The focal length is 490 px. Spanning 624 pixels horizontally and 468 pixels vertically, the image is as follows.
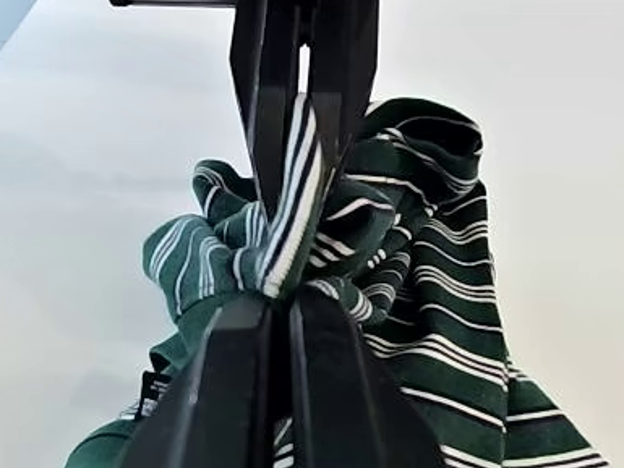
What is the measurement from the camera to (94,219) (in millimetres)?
262

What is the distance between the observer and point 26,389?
0.645ft

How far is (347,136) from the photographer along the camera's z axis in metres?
0.121

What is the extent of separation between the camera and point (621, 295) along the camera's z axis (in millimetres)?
284

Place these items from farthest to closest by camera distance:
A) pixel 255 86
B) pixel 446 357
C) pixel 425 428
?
1. pixel 446 357
2. pixel 255 86
3. pixel 425 428

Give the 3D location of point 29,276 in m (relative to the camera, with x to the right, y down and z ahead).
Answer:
(-0.135, 0.020, 0.233)

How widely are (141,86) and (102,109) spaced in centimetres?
3.7

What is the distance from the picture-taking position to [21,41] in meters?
0.374

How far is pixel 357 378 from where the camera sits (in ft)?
0.221

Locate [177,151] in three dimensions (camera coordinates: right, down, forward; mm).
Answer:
(-85, -52, 310)

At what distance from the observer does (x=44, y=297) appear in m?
0.226

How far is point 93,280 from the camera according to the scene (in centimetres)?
23.5

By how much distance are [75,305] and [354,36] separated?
17.6cm

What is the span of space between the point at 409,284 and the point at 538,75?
0.333 m

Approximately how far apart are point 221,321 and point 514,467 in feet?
0.474

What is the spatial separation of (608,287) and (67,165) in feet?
1.058

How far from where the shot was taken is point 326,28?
0.126 metres

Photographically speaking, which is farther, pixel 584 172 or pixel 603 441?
pixel 584 172

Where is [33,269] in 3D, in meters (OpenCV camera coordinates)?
(-0.135, 0.017, 0.235)

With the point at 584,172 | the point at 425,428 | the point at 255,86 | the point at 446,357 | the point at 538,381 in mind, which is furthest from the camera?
the point at 584,172

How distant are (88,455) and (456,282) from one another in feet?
0.480

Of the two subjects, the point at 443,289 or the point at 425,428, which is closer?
the point at 425,428
